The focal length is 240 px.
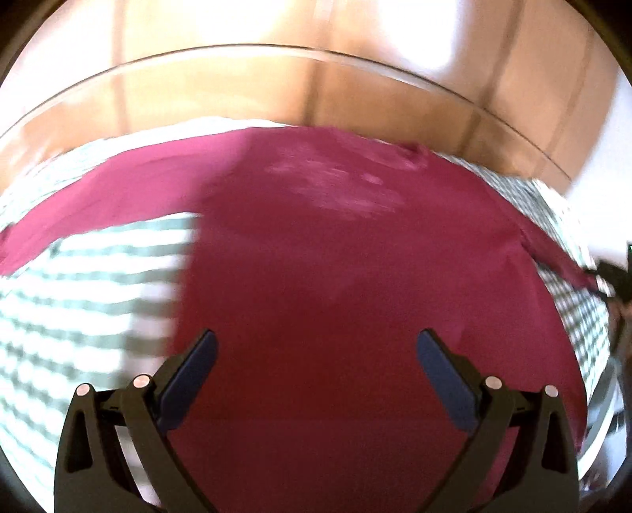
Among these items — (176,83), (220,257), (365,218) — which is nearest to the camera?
(220,257)

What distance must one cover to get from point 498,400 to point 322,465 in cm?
9.0

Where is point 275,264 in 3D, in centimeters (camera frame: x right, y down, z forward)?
(-2.6, -0.1, 16.2)

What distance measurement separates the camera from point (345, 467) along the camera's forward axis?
9.3 centimetres

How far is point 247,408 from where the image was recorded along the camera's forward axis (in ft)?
0.346

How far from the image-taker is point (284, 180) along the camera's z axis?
0.220m

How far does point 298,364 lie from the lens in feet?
0.411

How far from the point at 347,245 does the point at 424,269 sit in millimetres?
66

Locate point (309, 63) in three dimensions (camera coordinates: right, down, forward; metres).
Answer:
(-0.010, -0.380, 0.338)

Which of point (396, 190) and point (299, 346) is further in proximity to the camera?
point (396, 190)

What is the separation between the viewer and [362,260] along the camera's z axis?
0.581 feet

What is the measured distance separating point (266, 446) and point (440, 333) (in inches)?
5.18

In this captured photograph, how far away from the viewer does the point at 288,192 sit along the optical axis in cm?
21.1

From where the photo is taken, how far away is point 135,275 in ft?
0.464

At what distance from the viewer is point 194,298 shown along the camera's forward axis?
0.457ft

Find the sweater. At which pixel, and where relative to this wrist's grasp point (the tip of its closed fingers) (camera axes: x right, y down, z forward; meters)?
[355,276], offset (0.029, -0.028, 0.037)

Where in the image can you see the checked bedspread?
[79,284]

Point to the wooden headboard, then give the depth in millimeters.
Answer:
[355,94], 396 millimeters

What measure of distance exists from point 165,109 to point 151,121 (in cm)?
4.3

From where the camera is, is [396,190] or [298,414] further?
[396,190]
